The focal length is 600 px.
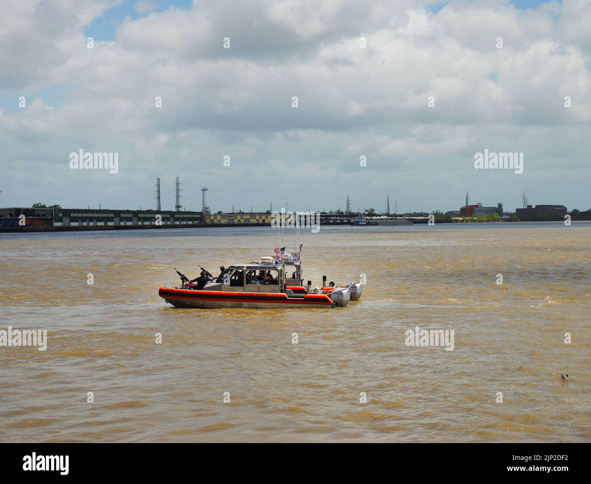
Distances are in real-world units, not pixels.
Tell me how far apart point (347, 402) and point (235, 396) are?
9.33ft

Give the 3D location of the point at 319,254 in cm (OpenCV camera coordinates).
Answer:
(303, 156, 7569)

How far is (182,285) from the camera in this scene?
1305 inches

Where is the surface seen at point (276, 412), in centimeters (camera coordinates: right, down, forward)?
(-43, 389, 1357)

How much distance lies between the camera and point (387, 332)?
23.4 m

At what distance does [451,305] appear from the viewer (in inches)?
1203

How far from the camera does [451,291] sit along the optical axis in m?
36.5

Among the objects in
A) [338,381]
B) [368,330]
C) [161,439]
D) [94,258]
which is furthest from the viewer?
[94,258]

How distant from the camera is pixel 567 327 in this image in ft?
76.8

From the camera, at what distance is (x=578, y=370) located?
55.1 ft

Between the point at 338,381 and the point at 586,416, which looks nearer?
the point at 586,416

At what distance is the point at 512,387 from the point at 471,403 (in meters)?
1.98

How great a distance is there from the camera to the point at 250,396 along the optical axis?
1488 centimetres

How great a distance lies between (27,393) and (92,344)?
20.3 ft

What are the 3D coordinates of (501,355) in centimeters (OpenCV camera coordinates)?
(652, 359, 1889)

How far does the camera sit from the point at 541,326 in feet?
78.3

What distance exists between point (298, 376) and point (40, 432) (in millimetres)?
6952

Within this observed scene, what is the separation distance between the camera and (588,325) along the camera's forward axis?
23688 mm

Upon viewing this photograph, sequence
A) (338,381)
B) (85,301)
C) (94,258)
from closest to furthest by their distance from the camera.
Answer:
(338,381) → (85,301) → (94,258)

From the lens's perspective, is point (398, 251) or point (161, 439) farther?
point (398, 251)

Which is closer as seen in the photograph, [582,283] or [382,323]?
[382,323]

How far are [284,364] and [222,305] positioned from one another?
13208 millimetres

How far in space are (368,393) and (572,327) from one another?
12.4 m
